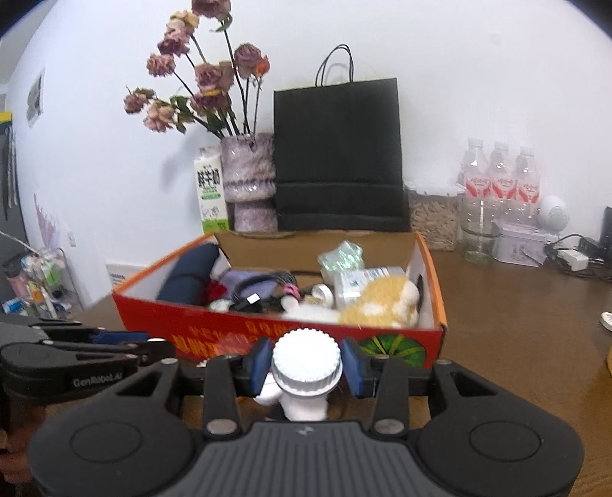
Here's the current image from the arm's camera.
What's the camera's distance to the white ridged bottle cap at (306, 363)? (in inches) Digits only.
5.2

How far away from the viewer does the surface at (274, 42) sit? (in inches) Digits only.
20.5

How far back from the lens is the surface at (68, 196)? (in inches) Digits only.
41.8

Measure the straight-line distance from the white ridged bottle cap at (306, 363) to the surface at (279, 311). (in inches) Digits only.
8.1

is the surface at (214, 289) behind the surface at (151, 67) depth-wise
(yes/no)
no

What's the z-distance of the surface at (428, 128) from the camera? (in inches) Digits only.
20.1

I'm checking: the surface at (517, 105) further than 8 in from the camera? (yes/no)
yes

What's the depth of the surface at (279, 311) in this frame? (in inches) Digits only.
13.3

